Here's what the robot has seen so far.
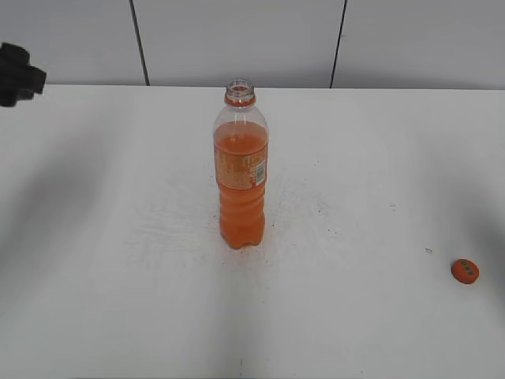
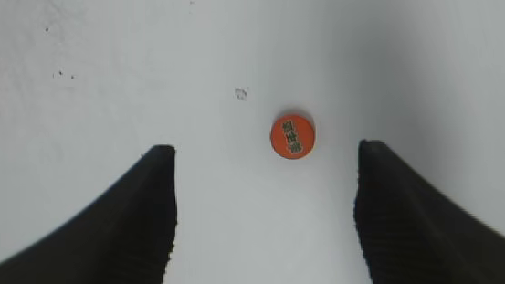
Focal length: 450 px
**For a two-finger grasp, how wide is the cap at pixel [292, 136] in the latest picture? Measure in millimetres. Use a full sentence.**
The true width of the cap at pixel [292, 136] in the latest picture is 28 mm.

